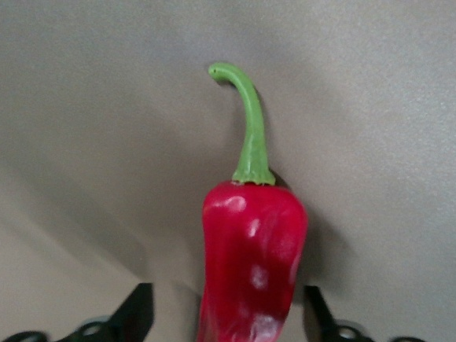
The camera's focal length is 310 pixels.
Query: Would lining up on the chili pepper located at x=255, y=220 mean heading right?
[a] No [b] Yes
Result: b
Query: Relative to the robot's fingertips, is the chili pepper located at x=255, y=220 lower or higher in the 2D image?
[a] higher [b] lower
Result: a
